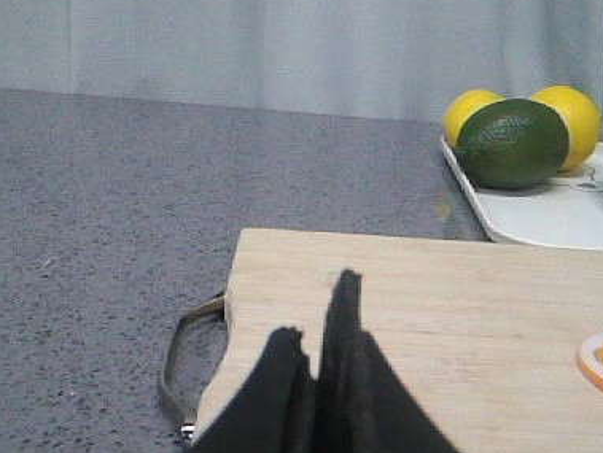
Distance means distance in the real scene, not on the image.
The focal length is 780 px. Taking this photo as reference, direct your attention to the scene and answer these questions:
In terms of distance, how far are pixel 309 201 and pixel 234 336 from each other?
0.726 feet

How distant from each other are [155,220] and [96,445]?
21.8cm

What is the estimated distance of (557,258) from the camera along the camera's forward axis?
41.4cm

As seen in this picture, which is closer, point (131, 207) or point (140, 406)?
point (140, 406)

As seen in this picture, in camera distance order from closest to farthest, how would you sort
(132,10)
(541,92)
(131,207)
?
(131,207)
(541,92)
(132,10)

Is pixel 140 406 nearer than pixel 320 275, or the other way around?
pixel 140 406

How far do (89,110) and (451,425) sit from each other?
54.1cm

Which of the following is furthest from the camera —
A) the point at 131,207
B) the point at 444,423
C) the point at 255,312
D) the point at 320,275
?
the point at 131,207

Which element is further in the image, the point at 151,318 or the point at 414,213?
the point at 414,213

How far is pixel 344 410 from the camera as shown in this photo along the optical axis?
98 millimetres

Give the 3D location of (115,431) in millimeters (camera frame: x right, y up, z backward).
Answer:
(-64, -71, -275)

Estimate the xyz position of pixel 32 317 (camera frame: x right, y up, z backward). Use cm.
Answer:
(-11.7, -3.9, -34.8)

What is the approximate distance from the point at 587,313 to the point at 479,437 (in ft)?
0.40

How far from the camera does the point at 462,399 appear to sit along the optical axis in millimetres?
279

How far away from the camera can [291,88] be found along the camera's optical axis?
2.526ft

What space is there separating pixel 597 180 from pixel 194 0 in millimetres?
398

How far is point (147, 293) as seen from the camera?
376mm

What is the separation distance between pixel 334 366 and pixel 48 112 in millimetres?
640

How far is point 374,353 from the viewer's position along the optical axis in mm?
110

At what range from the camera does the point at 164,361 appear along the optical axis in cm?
31.1

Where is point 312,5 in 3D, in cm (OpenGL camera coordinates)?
(1.1, 21.1, -73.8)

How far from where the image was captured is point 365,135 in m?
0.71

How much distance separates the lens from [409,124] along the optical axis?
76.7 cm
